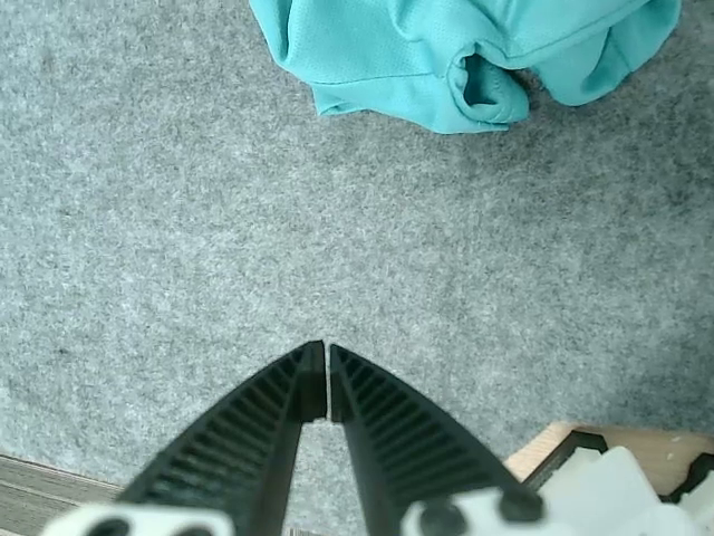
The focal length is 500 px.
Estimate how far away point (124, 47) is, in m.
0.254
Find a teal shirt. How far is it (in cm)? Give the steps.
Position in the image: (446, 51)
Opposite edges: (281, 67), (638, 67)
Apparent size = 638 - 281 = 357 px
Physical size ~ 13.8 cm
Depth = focal length * physical size / apparent size = 500 * 13.8 / 357 = 19.3 cm
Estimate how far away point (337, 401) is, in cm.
11.5
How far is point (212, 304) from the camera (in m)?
0.266
